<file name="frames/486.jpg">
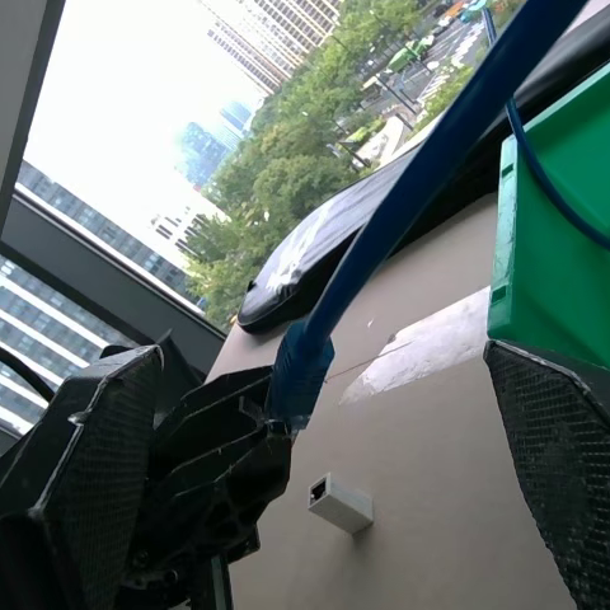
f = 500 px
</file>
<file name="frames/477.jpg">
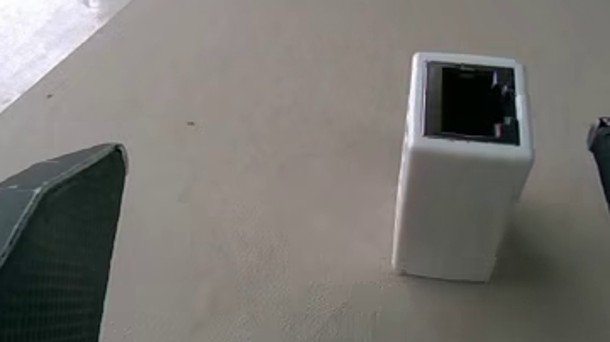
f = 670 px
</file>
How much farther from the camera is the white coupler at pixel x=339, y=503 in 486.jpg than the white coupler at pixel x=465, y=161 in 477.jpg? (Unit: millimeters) 213 mm
